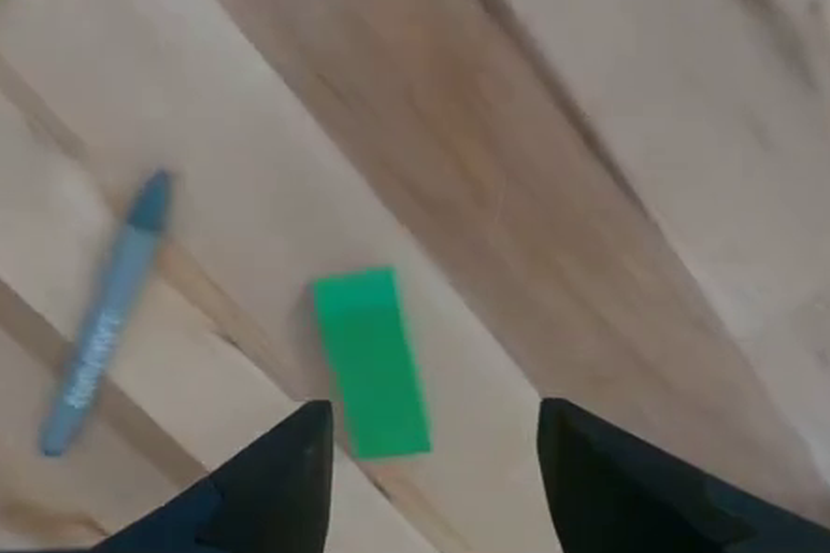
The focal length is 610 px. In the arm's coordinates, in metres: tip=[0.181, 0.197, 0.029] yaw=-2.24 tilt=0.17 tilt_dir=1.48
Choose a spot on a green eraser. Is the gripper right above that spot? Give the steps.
Green eraser: at (369, 363)
Spot straight below the gripper: (454, 327)
Gap right in the picture ~ -0.020 m
Gap up in the picture ~ -0.010 m
Picture right, in the arm's axes = (cos(yaw), sin(yaw)) = (cos(-2.24), sin(-2.24)) = (-0.620, -0.784)
Picture up, in the arm's axes = (-sin(yaw), cos(yaw)) = (0.784, -0.620)
Move = gap right * picture right + gap up * picture up = -0.020 * (-0.620, -0.784) + (-0.010) * (0.784, -0.620) = (0.005, 0.022) m
Goal = tip + move = (0.181, 0.197) + (0.005, 0.022) = (0.186, 0.219) m
Distance to move = sqrt(0.005**2 + 0.022**2) = 0.023 m
Lined up (within 0.02 m)? 0.023 >= 0.02, so no
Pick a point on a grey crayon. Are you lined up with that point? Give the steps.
Grey crayon: at (105, 339)
Spot straight below the gripper: (454, 327)
Gap right in the picture ~ -0.088 m
Gap up in the picture ~ -0.007 m
Picture right, in the arm's axes = (cos(yaw), sin(yaw)) = (cos(-2.24), sin(-2.24)) = (-0.620, -0.784)
Picture up, in the arm's axes = (-sin(yaw), cos(yaw)) = (0.784, -0.620)
Move = gap right * picture right + gap up * picture up = -0.088 * (-0.620, -0.784) + (-0.007) * (0.784, -0.620) = (0.049, 0.073) m
Goal = tip + move = (0.181, 0.197) + (0.049, 0.073) = (0.230, 0.270) m
Distance to move = sqrt(0.049**2 + 0.073**2) = 0.088 m
Lined up (within 0.02 m)? 0.088 >= 0.02, so no
